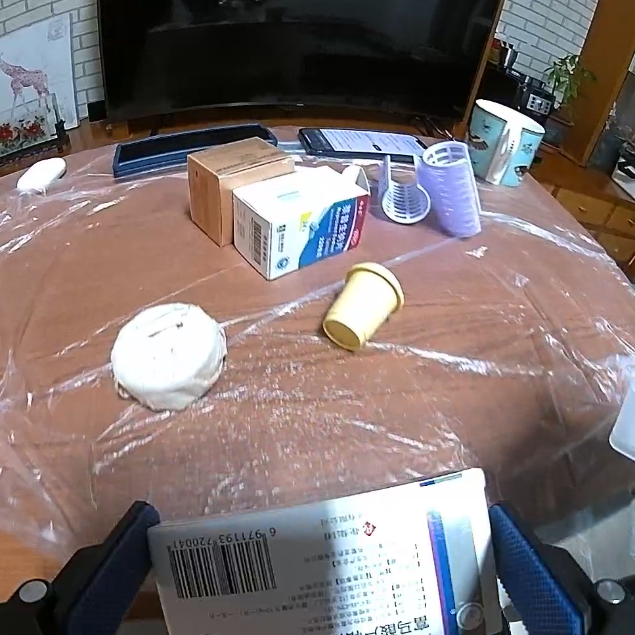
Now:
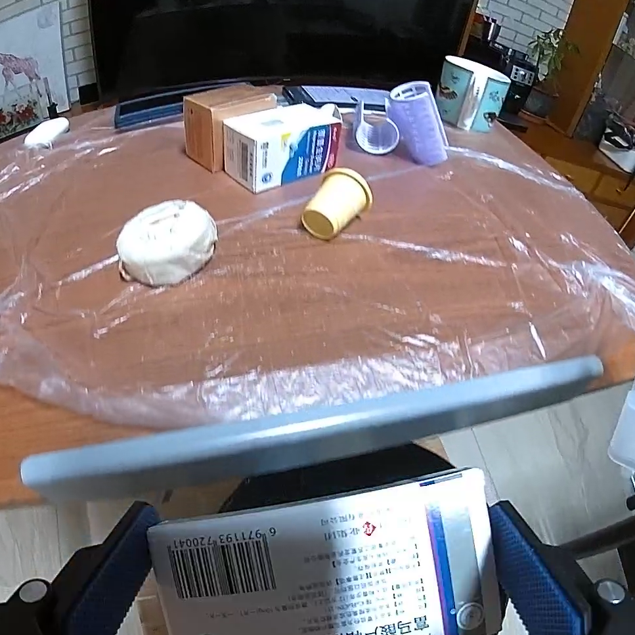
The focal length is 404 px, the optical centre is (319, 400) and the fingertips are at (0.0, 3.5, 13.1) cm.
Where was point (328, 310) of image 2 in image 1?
[352, 449]
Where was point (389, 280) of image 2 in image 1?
[419, 404]
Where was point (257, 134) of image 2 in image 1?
[273, 214]
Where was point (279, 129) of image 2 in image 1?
[298, 206]
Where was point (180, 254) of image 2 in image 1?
[184, 383]
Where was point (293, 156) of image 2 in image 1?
[313, 237]
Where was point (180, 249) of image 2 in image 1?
[184, 377]
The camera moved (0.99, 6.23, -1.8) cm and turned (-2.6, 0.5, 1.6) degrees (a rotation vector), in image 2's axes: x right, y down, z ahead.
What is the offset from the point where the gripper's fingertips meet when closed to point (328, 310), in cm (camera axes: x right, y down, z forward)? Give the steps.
Same point in image 1: (352, 449)
Lens distortion: small
Corrected for the turn = (352, 449) rotated by (2.6, -0.5, -1.6) degrees = (349, 430)
Disparity in y = 430 - 310 = 120 px
Pixels from centre = 430 - 400 = 30 px
Depth = (focal length * move down - pixels from centre * move ahead) / disparity = (404 * 6.23 - 30 * (-1.8)) / 120 = (2516.92 - (-54)) / 120 = 2570.92 / 120 = 21.4 cm
Right of the camera = (x - centre x) * depth / focal length = (328 - 319) * 21.4 / 404 = 0.5 cm
Down from the camera = (y - centre y) * depth / focal length = (310 - 400) * 21.4 / 404 = -4.8 cm
Offset = (right, down, depth) - fingertips = (0.5, -4.8, 21.4) - (0.0, 3.5, 13.1) = (0.5, -8.3, 8.3) cm
Would closing now pinch that exact spot? no
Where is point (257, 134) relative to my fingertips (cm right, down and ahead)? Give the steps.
Same point in image 1: (273, 214)
Lens distortion: too large to triangulate
Depth ~ 22.5 cm
Right of the camera ~ -4.1 cm
Down from the camera ~ -17.7 cm
Offset = (right, down, depth) - fingertips = (-4.1, -17.7, 22.5) - (0.0, 3.5, 13.1) = (-4.1, -21.2, 9.4) cm
Would closing now pinch that exact spot? no
